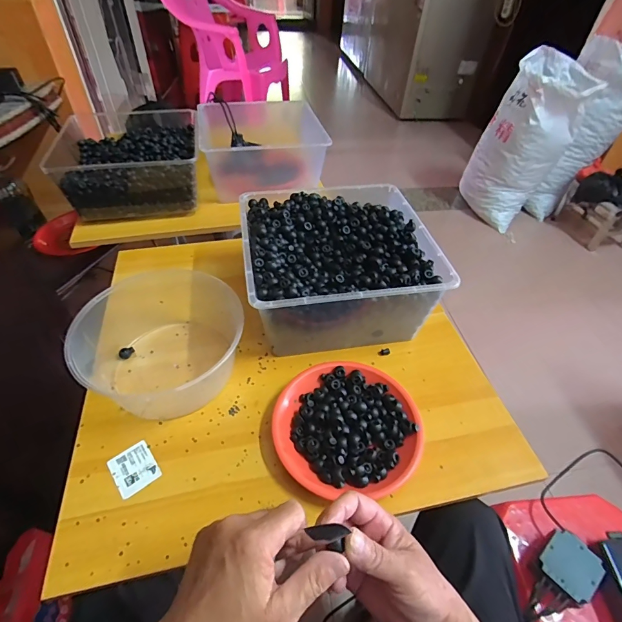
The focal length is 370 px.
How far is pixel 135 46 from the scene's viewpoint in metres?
1.839

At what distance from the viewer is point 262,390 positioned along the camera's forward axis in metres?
0.562

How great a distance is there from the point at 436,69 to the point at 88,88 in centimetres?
181.2

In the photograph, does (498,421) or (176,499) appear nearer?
(176,499)

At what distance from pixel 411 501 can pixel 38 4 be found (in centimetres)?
155.7

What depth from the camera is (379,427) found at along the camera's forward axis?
49.3cm

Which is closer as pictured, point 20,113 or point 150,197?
point 150,197

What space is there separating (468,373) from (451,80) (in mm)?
2240

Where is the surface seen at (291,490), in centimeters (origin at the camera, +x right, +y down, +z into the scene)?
(-2.4, 22.5, 46.7)

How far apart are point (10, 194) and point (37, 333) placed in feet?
2.948

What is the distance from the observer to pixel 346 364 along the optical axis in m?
0.568

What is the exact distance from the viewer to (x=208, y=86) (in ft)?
6.346

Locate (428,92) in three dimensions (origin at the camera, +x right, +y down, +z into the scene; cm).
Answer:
(70.2, -130.8, 223.7)

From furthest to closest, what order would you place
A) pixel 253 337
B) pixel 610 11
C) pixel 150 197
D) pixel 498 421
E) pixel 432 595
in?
pixel 610 11
pixel 150 197
pixel 253 337
pixel 498 421
pixel 432 595

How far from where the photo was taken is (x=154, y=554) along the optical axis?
0.415 m

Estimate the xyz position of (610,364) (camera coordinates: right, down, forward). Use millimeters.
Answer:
(977, 174, 1217)

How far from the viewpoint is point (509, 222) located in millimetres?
1630

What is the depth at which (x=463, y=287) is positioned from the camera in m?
1.398

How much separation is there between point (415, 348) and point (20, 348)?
69.1 centimetres

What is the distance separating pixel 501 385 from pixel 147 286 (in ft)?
3.288

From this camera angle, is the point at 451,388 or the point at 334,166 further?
the point at 334,166

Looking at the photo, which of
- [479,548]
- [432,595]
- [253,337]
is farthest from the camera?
[253,337]

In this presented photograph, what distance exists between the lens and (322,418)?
50.2 cm
